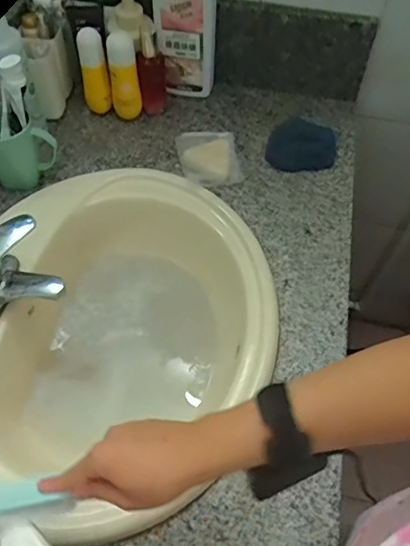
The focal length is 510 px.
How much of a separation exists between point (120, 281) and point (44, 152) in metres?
0.25

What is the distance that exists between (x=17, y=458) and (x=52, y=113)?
55.5 cm

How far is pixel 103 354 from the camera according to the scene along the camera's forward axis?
2.456ft

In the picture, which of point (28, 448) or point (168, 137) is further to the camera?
point (168, 137)

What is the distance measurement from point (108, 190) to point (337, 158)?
1.224ft

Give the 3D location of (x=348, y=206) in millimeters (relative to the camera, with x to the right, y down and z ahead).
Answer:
(220, -102, 787)

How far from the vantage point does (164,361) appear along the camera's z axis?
76.4 cm

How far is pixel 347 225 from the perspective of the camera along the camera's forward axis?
2.529 feet

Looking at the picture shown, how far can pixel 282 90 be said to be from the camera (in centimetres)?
92.7

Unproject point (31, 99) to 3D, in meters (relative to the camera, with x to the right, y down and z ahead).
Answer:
(-0.269, -0.269, 0.797)

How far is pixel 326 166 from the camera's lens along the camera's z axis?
2.743 ft

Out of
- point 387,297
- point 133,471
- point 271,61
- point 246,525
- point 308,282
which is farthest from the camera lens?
point 387,297

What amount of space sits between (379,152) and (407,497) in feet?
2.45

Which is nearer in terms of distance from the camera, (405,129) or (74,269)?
(74,269)

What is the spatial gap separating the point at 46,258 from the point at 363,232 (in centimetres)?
80.5

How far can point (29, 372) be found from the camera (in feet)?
2.28

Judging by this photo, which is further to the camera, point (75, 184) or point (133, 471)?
point (75, 184)

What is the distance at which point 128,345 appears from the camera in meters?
0.76

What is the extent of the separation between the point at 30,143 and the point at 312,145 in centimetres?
44.3

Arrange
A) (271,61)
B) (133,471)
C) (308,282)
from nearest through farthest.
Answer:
(133,471), (308,282), (271,61)

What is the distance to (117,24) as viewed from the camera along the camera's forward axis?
820 millimetres

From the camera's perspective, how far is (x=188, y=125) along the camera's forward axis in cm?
89.4

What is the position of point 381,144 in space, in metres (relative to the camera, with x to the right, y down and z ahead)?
(0.357, -0.260, 1.035)
